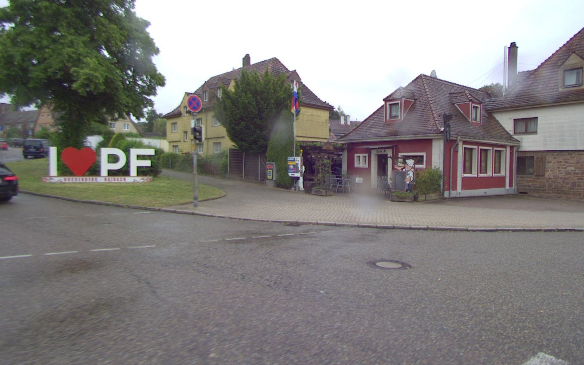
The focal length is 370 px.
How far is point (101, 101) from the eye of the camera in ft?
82.1

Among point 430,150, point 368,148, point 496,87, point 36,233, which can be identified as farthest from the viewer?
point 496,87

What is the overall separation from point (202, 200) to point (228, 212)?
267 cm

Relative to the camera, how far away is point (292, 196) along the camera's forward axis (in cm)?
1769

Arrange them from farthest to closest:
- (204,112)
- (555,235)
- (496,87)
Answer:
1. (204,112)
2. (496,87)
3. (555,235)

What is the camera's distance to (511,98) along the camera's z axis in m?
25.2

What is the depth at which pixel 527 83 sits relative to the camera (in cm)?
2509

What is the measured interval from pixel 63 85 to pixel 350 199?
20.0m

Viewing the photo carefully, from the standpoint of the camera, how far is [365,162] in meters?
23.6

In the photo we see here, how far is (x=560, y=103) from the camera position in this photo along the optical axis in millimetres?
22577

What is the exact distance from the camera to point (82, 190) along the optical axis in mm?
16533

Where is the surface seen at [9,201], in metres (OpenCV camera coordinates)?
(-10.19, 0.66, 14.13)

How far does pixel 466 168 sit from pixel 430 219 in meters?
10.7

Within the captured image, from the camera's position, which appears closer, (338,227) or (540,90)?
(338,227)

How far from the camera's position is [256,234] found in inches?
374

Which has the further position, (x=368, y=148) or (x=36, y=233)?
(x=368, y=148)

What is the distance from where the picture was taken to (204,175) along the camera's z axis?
86.5 ft

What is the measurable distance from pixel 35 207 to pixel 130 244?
7.27 m

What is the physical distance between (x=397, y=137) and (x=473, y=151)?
16.3ft

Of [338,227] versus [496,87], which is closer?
[338,227]

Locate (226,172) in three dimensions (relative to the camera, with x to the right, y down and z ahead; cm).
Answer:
(-449, -67, 2609)

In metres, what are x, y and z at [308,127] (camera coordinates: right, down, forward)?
(1.61, -5.11, 35.51)

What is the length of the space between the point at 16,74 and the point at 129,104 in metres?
5.83
